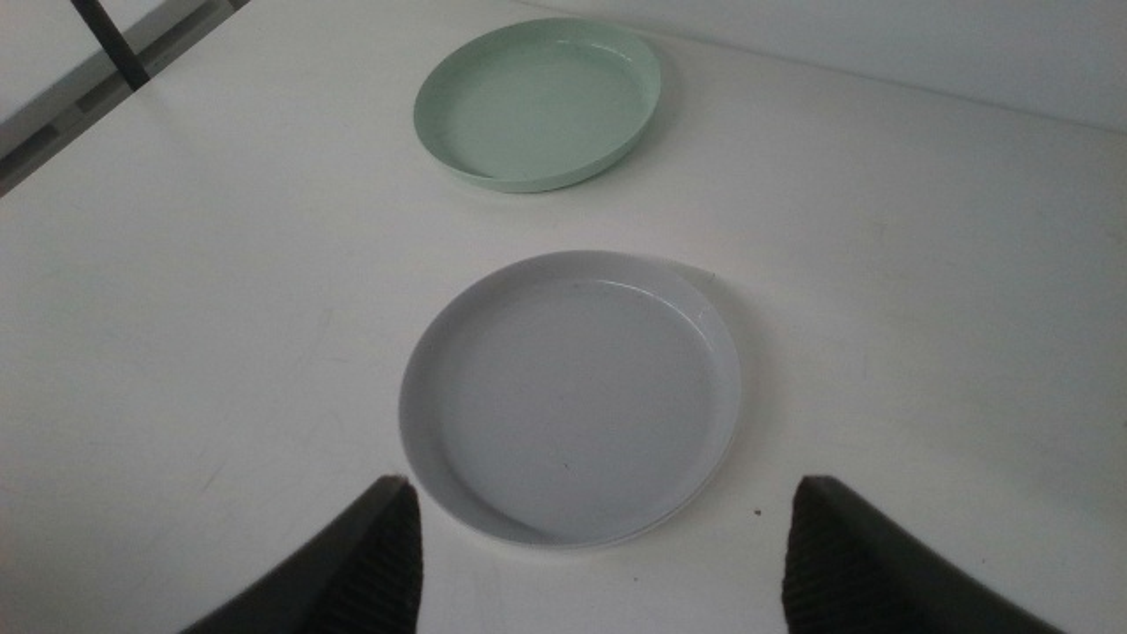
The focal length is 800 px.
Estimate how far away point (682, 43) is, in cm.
65.3
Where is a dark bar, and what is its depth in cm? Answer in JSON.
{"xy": [108, 43], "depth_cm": 67.2}
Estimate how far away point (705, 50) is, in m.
0.641
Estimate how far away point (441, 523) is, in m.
0.422
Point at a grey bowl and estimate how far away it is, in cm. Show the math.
Pixel: (567, 391)
Endpoints: (400, 398), (745, 398)
Size in the image = 745 - 400 = 345 px
Physical size ~ 19.0 cm
Depth = focal length * physical size / size in the image = 800 * 19.0 / 345 = 44.1 cm
